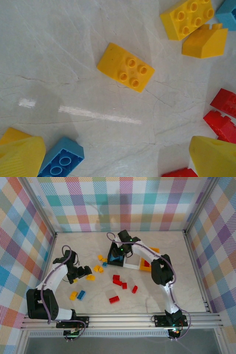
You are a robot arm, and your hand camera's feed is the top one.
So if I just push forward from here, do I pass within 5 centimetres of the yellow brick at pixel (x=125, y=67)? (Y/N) Y
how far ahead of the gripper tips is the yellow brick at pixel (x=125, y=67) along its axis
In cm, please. 8 centimetres
